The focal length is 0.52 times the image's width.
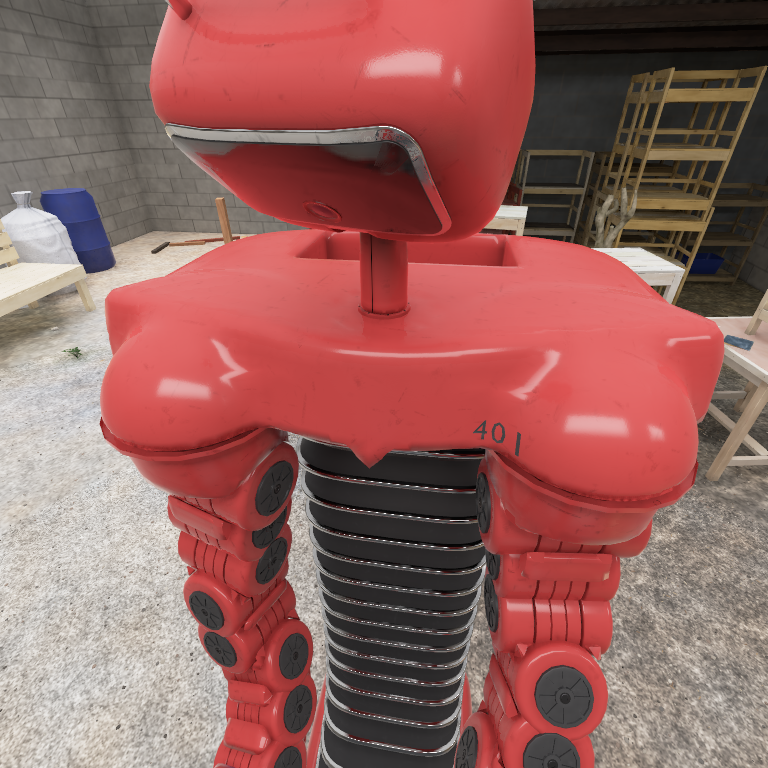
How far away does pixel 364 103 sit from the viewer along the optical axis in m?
0.157

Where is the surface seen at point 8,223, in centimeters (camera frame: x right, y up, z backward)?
(-363.9, 155.5, -397.7)

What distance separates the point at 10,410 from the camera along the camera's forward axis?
8.953ft

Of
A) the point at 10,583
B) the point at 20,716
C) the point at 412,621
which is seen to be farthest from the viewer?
the point at 10,583

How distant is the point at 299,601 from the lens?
1.654m

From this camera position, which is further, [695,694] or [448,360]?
[695,694]

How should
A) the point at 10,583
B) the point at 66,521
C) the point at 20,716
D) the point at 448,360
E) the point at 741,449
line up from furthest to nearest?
1. the point at 741,449
2. the point at 66,521
3. the point at 10,583
4. the point at 20,716
5. the point at 448,360

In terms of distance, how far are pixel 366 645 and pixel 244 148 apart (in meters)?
0.964

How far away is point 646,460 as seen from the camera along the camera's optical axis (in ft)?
0.871

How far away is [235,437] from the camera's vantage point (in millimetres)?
343

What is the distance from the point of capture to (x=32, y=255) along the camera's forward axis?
4.081m

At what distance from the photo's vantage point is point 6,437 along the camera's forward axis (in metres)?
2.501

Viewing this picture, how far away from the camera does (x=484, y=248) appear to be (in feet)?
1.849

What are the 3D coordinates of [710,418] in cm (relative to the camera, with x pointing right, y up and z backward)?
(208.8, -22.1, -262.5)

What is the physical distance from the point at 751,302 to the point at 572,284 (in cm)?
529.5

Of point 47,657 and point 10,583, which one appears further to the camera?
point 10,583

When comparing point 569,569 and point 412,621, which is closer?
point 569,569

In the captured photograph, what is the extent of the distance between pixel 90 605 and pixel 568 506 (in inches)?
80.35

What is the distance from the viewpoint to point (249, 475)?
37.6 cm

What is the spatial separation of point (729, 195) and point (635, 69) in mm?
1643

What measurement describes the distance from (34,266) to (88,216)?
4.168 ft

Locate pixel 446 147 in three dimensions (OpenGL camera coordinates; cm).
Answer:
(2.6, 9.7, -16.9)

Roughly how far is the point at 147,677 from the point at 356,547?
129.8 cm
